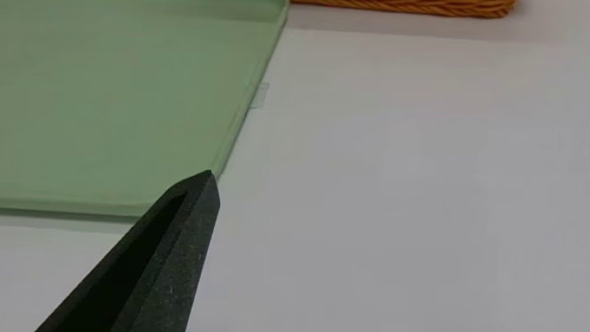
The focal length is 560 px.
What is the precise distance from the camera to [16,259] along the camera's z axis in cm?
26.0

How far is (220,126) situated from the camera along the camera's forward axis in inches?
13.09

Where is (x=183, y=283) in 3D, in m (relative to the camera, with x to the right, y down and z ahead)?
(-0.019, 0.021, 0.102)

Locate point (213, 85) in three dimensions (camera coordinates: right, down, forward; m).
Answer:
(-0.049, -0.050, 0.369)

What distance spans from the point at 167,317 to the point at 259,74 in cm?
29.1

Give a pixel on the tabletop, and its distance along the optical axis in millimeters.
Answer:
[482,157], 302 millimeters

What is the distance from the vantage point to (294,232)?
263 mm

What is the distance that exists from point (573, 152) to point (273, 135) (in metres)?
0.17

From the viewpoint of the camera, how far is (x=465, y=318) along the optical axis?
218 millimetres

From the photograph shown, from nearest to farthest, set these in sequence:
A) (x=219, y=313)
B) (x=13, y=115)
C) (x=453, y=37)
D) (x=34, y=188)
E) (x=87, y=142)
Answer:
(x=219, y=313) < (x=34, y=188) < (x=87, y=142) < (x=13, y=115) < (x=453, y=37)

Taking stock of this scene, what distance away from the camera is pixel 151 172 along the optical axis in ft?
0.99

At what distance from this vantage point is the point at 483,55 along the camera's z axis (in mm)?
395

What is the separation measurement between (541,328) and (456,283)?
0.132 ft

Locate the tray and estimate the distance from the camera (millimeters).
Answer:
[31,79], 380 millimeters

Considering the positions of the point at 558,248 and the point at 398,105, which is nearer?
the point at 558,248

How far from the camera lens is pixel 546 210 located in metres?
0.27

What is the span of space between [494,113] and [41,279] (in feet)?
0.84

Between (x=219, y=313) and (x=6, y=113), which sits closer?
(x=219, y=313)

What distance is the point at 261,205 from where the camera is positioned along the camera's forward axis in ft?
0.92
